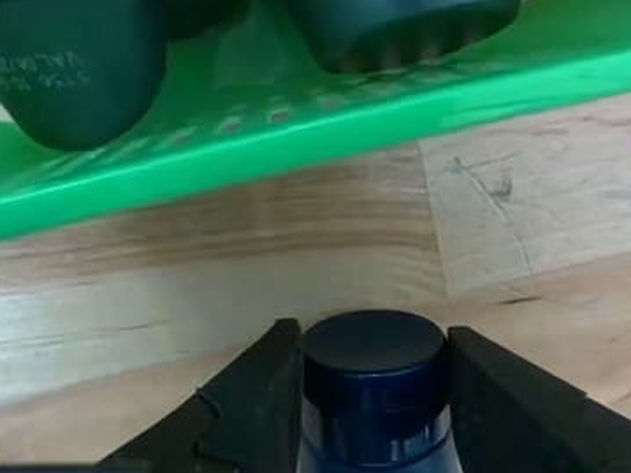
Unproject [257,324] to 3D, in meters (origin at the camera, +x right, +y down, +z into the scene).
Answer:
(-0.013, 0.019, 0.124)

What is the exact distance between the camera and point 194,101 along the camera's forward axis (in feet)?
0.372

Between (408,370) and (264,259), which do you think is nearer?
(408,370)

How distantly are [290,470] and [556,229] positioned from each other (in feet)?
0.250

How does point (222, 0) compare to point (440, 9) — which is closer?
point (440, 9)

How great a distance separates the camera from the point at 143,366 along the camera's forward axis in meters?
0.124

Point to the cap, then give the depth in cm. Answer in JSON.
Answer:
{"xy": [333, 438], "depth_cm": 10.3}

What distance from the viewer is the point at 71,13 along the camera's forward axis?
0.073 m

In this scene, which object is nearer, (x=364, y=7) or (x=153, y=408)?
(x=364, y=7)

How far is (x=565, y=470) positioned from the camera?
6.2cm

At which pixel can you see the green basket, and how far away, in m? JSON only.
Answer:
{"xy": [195, 174], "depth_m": 0.062}

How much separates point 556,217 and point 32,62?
103 millimetres

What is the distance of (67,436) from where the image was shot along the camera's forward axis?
126mm

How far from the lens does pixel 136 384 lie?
0.409 ft

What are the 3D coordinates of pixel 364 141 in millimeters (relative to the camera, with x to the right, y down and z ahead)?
(5, -10, 62)

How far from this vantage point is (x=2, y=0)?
0.070 metres

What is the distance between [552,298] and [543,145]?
0.111 ft

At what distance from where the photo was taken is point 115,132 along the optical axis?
89 millimetres

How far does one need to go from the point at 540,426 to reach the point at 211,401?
0.133ft
